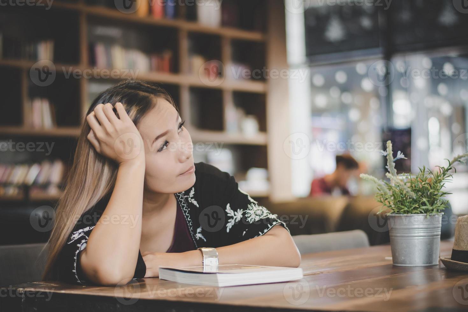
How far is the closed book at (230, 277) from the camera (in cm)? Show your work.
Edges: (159, 276), (303, 276)
Physical size ≈ 28.5 cm
Apparent size = 303 - 159 = 144 px
Focal length ≈ 520 px
Distance from the camera = focal length * physical size / apparent size = 520 * 28.5 / 144 = 102.9 cm
